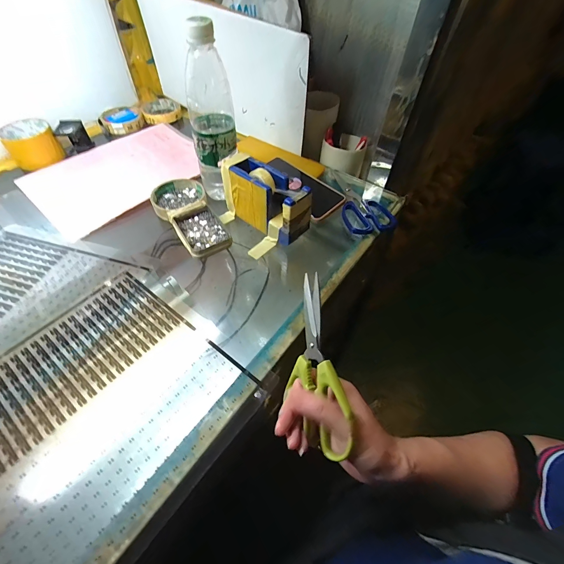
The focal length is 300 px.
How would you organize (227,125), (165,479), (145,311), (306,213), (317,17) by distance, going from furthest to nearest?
1. (317,17)
2. (227,125)
3. (306,213)
4. (145,311)
5. (165,479)

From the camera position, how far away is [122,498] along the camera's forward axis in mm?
247

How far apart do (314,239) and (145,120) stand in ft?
1.497

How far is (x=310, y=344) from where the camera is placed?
0.284 metres

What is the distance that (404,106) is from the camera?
1.416ft

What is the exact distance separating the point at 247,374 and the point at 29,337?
250 millimetres

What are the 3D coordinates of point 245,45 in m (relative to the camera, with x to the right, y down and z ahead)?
(-0.061, -0.397, 0.498)

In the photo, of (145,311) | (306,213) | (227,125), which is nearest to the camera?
(145,311)

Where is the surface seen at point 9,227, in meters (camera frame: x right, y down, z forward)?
(-0.407, -0.081, 0.444)

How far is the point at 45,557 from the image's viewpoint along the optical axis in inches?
8.87

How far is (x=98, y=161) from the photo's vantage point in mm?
565

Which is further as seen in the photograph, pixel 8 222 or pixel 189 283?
pixel 189 283

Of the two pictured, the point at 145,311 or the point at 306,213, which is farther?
the point at 306,213

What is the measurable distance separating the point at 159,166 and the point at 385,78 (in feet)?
1.376

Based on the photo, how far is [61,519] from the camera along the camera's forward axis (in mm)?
238

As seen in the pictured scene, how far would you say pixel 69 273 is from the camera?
39.1 cm

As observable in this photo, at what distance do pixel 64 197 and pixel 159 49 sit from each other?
394 mm

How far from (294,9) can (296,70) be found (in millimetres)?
152

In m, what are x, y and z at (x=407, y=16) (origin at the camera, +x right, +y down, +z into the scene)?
(0.177, -0.375, 0.421)

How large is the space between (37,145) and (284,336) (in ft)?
1.828

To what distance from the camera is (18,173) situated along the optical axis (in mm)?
550

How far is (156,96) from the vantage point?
72.0cm

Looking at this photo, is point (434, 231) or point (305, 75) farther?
point (434, 231)
